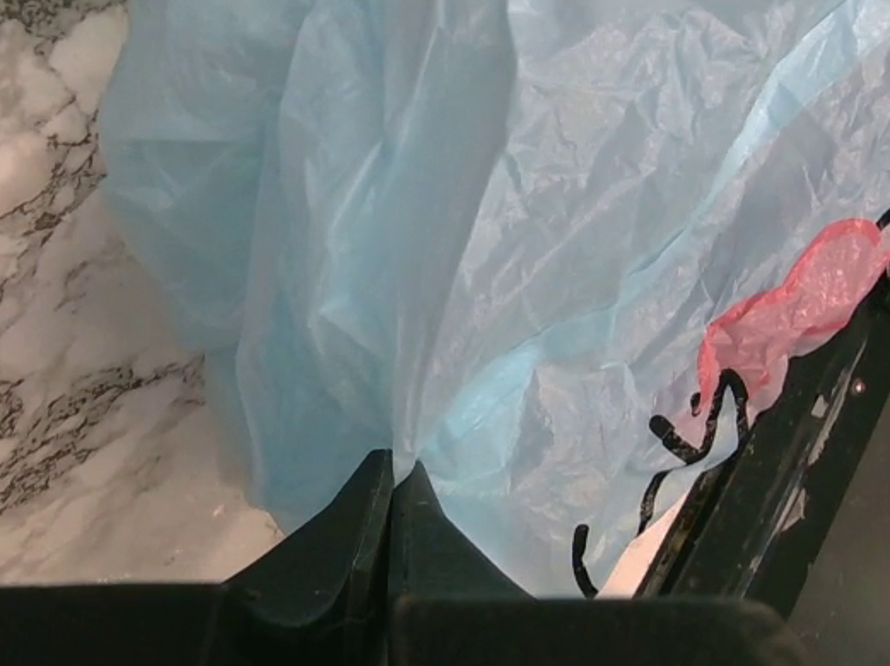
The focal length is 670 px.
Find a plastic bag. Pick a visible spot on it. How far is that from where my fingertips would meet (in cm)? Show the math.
Where the fingertips would meet: at (389, 478), depth ≈ 14.9 cm
Plastic bag: at (453, 219), depth ≈ 13.7 cm
Ahead = object depth - fingertip depth = 13.7 - 14.9 = -1.2 cm
Right of the fingertips ≈ 1.4 cm
Down from the fingertips ≈ -5.5 cm
Total distance = √(ahead² + right² + down²) = √((-1.2)² + 1.4² + (-5.5)²) = 5.8 cm
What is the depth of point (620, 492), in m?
0.17
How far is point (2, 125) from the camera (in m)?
0.21
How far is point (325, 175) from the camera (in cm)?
14.4
